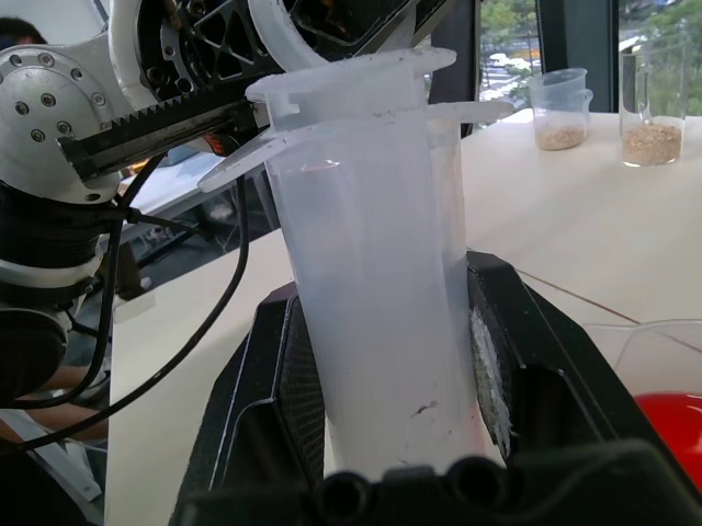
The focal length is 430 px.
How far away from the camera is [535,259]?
40.3cm

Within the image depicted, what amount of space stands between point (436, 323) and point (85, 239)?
8.28 inches

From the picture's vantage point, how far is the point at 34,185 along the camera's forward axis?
0.613ft

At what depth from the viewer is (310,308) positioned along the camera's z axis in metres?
0.078

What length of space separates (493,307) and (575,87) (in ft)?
2.060

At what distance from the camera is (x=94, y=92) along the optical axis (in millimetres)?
174

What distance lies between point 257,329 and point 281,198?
2.3cm

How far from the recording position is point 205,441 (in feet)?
0.193

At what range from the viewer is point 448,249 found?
7.4 centimetres

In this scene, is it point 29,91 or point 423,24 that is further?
point 29,91

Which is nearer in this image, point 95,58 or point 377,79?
point 377,79

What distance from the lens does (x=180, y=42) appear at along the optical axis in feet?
0.382

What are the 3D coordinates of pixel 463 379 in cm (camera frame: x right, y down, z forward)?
(2.2, 2.2, 8.1)

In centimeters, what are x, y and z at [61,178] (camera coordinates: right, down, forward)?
(-12.6, -3.7, 19.0)

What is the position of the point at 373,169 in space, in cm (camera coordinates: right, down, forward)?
(0.4, -1.4, 6.7)

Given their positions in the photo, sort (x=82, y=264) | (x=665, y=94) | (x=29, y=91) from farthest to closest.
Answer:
(x=665, y=94)
(x=82, y=264)
(x=29, y=91)

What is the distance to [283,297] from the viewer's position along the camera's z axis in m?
0.081

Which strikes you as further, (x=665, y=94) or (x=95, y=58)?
(x=665, y=94)

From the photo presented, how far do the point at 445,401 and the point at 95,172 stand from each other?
0.311 feet

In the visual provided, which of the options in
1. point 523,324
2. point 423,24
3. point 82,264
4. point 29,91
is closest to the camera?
point 523,324

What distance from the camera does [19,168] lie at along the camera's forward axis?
18.0cm

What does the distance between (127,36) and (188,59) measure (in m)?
0.019

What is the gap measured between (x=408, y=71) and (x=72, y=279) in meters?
0.229
